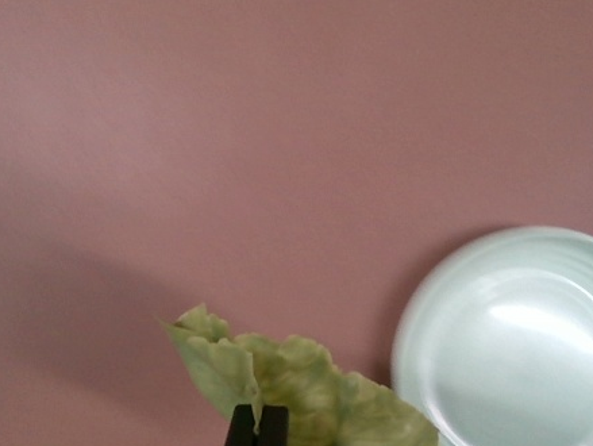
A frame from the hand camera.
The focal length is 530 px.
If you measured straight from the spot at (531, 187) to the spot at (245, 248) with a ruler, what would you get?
21.2 cm.
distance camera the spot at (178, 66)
39.1 cm.
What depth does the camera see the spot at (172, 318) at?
38.1 cm.
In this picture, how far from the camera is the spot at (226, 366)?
16.3 cm.
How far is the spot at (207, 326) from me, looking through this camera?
18.0 cm.
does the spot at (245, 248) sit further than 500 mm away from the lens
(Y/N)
N.
